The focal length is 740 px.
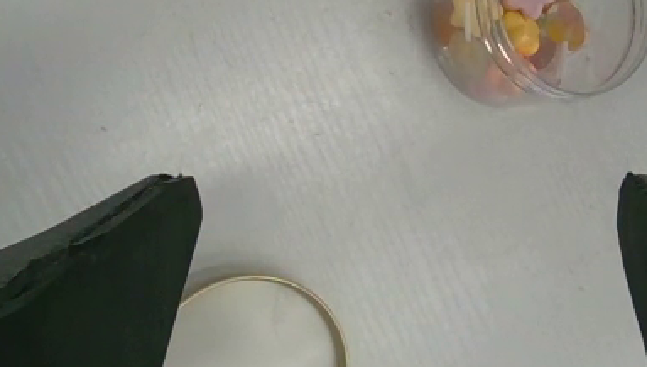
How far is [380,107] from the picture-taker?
1.067 feet

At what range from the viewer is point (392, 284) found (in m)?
0.329

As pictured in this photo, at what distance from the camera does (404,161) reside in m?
0.329

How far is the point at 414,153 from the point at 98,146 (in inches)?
5.22

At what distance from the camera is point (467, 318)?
0.342 metres

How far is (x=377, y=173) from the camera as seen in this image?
0.326 metres

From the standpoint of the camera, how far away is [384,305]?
1.078ft

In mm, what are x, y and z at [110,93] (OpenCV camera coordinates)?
(-81, -35, 292)

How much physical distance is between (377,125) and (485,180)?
2.37 inches

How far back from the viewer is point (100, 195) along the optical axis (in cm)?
29.3

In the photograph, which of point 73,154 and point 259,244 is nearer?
point 73,154

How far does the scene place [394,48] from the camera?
0.326 meters

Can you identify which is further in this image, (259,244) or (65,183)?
(259,244)

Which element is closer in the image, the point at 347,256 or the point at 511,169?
the point at 347,256

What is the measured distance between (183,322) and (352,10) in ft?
0.479

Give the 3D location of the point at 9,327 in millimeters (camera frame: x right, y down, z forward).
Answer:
(-35, 16, 89)

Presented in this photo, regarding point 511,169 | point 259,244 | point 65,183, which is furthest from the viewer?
point 511,169

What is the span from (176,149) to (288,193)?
0.049 m

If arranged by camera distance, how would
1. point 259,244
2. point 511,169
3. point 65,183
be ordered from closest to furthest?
point 65,183
point 259,244
point 511,169

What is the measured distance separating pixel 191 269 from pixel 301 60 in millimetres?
96

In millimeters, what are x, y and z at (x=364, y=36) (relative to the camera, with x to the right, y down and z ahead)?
(18, -65, 322)

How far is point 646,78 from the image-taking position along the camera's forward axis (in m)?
0.370

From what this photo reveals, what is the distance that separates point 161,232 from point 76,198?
0.546 ft
